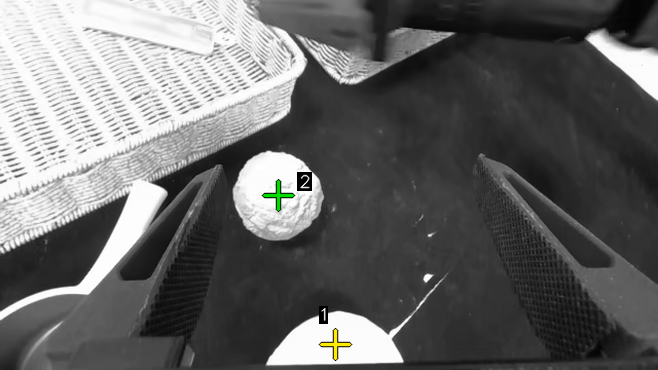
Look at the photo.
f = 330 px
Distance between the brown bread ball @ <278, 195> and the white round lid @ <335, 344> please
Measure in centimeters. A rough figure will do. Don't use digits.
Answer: Eleven centimetres
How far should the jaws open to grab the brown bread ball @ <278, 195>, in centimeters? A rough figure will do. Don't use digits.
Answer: Seven centimetres
